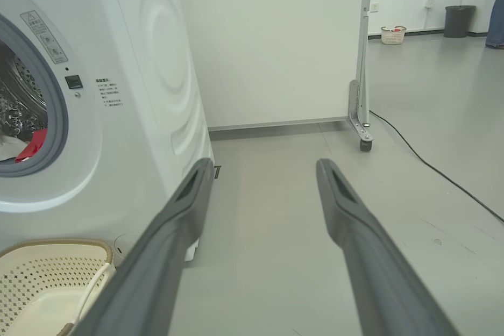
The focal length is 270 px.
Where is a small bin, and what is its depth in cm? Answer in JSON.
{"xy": [459, 21], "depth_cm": 283.2}
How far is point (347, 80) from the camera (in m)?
1.10
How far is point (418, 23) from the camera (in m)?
3.13
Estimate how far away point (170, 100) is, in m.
0.62
